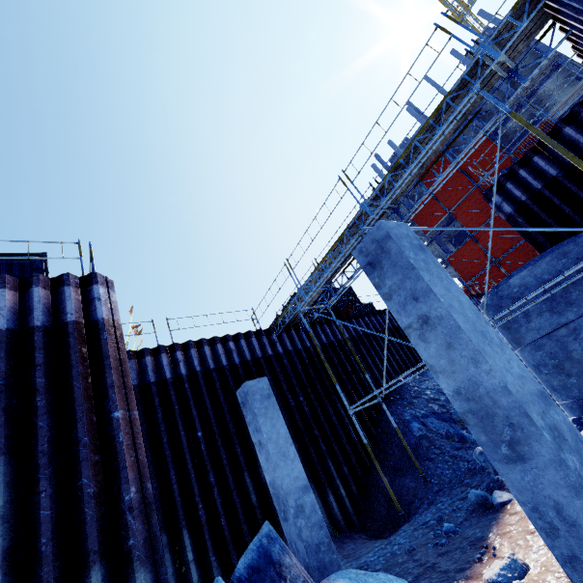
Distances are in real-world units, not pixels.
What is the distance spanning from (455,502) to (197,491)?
6761mm

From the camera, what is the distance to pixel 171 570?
7.38 m

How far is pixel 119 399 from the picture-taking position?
18.3ft

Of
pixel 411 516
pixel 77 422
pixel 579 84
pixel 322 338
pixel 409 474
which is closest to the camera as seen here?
pixel 77 422

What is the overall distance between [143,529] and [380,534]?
7.84 metres

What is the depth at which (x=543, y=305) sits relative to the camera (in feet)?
24.2

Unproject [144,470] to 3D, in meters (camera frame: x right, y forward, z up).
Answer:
(-2.53, 5.29, -3.08)

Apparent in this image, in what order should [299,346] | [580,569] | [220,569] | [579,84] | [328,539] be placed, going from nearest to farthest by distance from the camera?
[580,569], [328,539], [220,569], [299,346], [579,84]

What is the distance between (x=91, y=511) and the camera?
450cm

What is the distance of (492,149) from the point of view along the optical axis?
111 feet

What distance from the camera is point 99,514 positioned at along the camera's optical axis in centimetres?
457

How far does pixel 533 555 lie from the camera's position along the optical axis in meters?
4.41

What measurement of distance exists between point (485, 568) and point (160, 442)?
8.00 metres

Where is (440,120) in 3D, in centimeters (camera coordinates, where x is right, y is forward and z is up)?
(361, 750, 415)

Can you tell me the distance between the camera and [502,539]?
5.11 m

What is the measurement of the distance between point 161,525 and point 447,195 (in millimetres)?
41472

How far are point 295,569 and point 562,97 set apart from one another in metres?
49.9

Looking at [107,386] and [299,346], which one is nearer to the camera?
[107,386]

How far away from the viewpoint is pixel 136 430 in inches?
220

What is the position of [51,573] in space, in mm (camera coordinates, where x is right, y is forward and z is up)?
(-3110, 3983, -3660)

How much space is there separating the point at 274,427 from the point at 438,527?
14.0 ft

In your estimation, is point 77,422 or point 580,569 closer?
point 580,569

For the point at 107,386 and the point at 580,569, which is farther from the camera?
the point at 107,386
